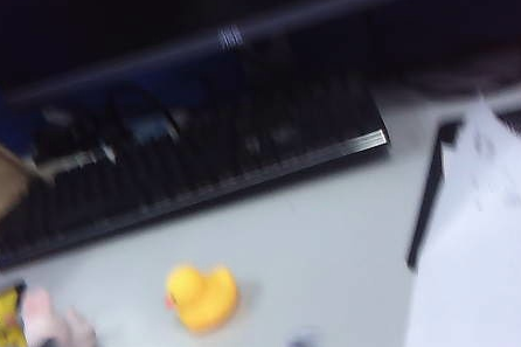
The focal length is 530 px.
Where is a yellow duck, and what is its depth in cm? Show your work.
Pixel: (202, 300)
Opposite edges: (166, 298), (237, 298)
Apparent span = 237 − 166 = 71 px
Real span ≈ 5.2 cm
Depth = focal length × real span ÷ apparent span = 530 × 5.2 ÷ 71 = 38.8 cm
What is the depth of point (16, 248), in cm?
56.9
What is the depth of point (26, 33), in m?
0.585
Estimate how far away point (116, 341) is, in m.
0.410
